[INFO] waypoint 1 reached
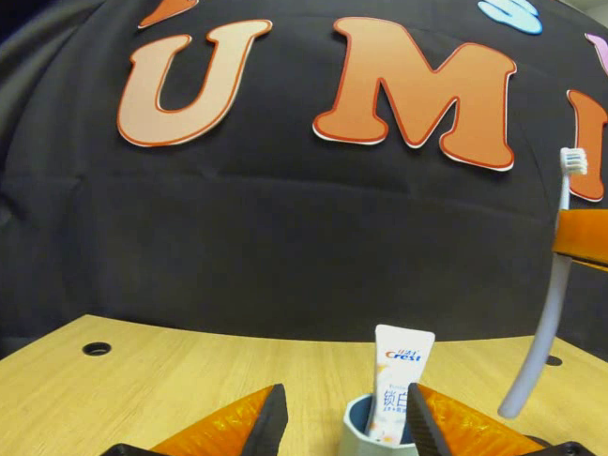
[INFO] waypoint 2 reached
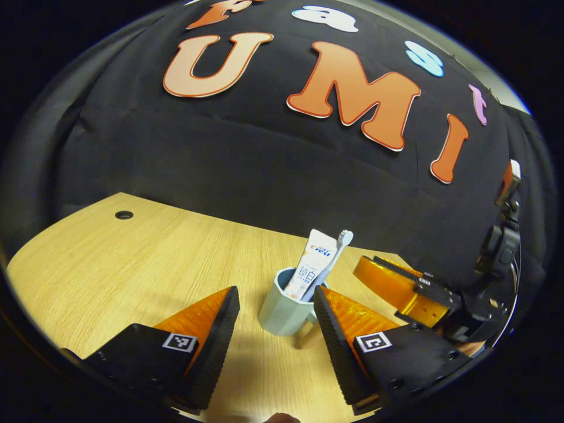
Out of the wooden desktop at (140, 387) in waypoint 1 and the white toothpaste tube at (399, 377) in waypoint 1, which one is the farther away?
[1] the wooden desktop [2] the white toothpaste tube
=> 1
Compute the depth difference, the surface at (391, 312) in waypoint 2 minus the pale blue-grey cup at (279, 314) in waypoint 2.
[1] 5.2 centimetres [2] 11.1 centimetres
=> 2
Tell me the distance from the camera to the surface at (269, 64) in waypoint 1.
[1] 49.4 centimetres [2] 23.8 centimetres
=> 1
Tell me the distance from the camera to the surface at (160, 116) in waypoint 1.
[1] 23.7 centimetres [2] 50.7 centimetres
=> 2
